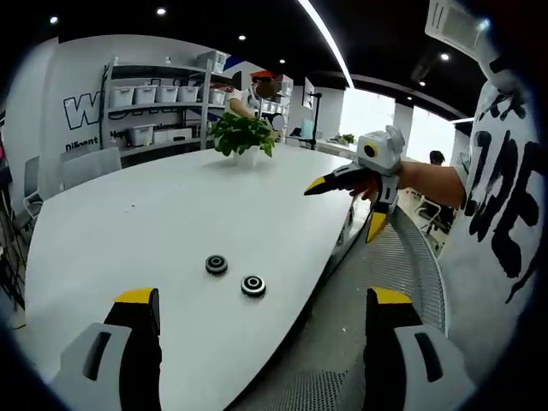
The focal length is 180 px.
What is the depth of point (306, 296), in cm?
29.5
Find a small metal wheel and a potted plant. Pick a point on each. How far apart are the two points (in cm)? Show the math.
Small metal wheel: pixel (253, 287), depth ~ 28.2 cm
Potted plant: pixel (242, 136), depth ~ 87.6 cm
Offset in the image plane ~ 51.2 cm
Depth offset = 87.6 - 28.2 = 59.4 cm
Total distance = sqrt(offset in the image plane**2 + depth offset**2) = sqrt(51.2**2 + 59.4**2) = 78.4 cm
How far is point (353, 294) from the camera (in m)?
0.252
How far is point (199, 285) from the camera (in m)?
0.288
